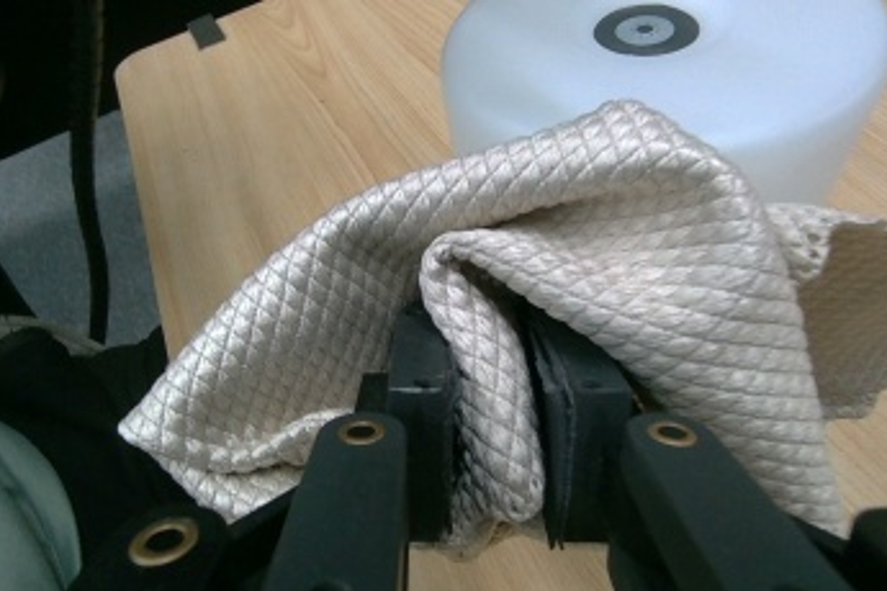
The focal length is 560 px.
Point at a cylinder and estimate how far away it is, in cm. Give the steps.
Location: (664, 78)
Edge pixels: (446, 101), (872, 101)
Apparent size = 872 − 446 = 426 px
Actual size ≈ 7.4 cm
Distance = focal length × actual size / apparent size = 560 × 7.4 / 426 = 9.7 cm
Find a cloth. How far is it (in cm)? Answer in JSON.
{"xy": [610, 232], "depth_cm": 8.1}
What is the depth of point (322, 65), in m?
0.360
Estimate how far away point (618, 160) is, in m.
0.076
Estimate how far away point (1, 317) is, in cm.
36.2
